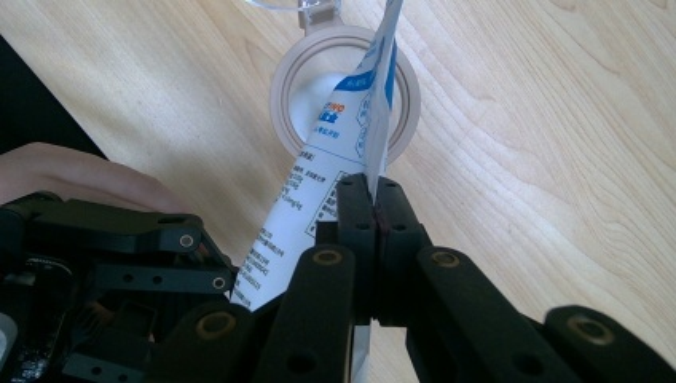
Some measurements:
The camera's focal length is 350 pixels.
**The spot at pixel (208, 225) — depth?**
0.273 meters

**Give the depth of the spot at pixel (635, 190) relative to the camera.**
0.290 meters

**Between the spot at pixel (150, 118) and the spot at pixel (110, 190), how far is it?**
0.127 meters

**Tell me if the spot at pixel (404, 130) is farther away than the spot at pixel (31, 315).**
Yes

